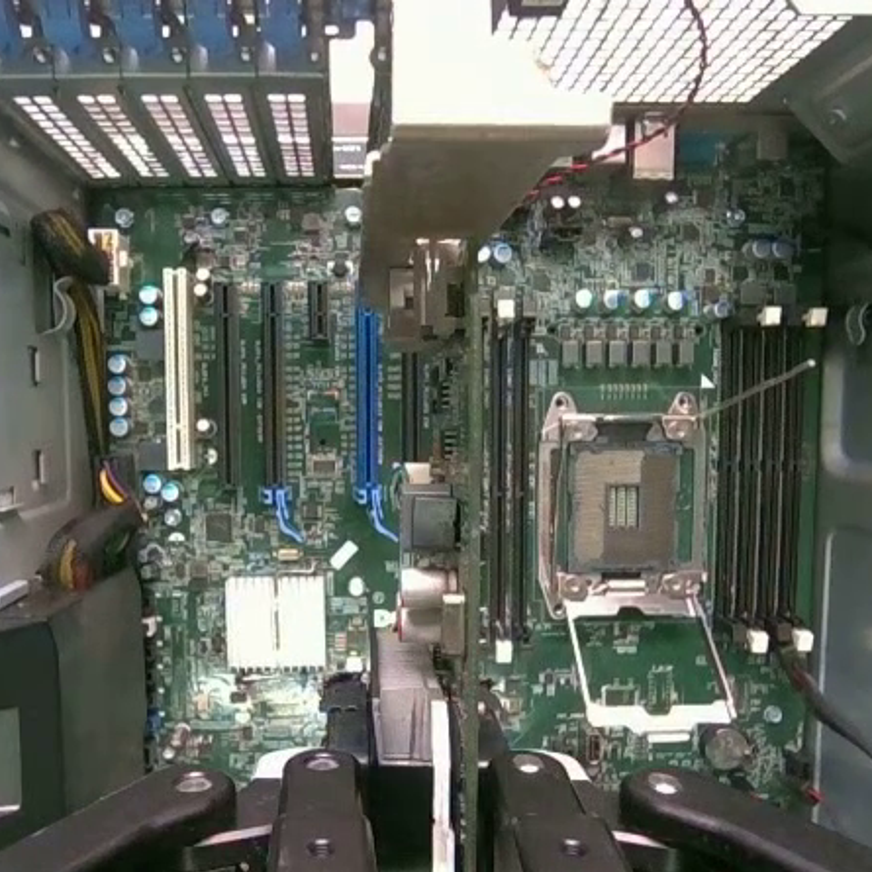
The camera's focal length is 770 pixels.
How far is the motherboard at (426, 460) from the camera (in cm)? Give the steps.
Real size ≈ 31.7 cm
Edge pixels: (112, 452), (813, 470)
Size in the image = √((813 - 112)² + (470 - 452)²) = 701 px
Depth = focal length · real size / size in the image = 770 · 31.7 / 701 = 34.8 cm
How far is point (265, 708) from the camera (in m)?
0.353
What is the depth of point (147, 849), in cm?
9.0
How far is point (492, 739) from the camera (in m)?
0.122
